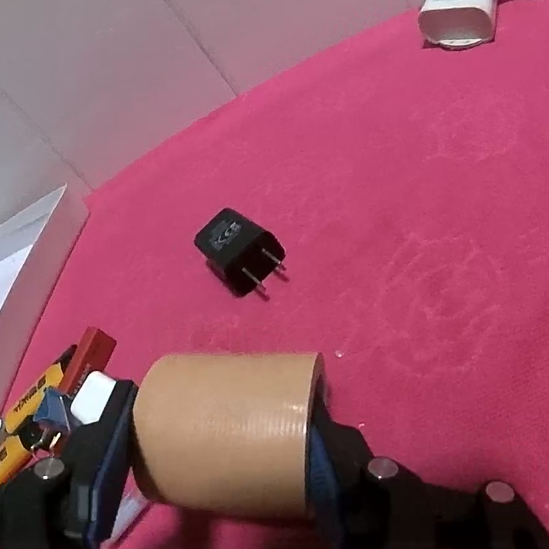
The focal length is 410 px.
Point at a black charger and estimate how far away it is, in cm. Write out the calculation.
Position in the image: (243, 252)
Edge pixels: (219, 276), (267, 230)
Size in the image = √((267 − 219)² + (276 − 230)²) = 66 px
Real size ≈ 3.1 cm
Depth = focal length × real size / size in the image = 410 × 3.1 / 66 = 19.3 cm
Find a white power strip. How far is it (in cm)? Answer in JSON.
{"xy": [457, 16], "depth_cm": 19.6}
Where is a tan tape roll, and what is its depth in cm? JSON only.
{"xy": [221, 426], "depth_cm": 9.6}
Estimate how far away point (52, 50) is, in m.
0.327
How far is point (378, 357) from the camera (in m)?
0.137
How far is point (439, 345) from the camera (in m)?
0.124
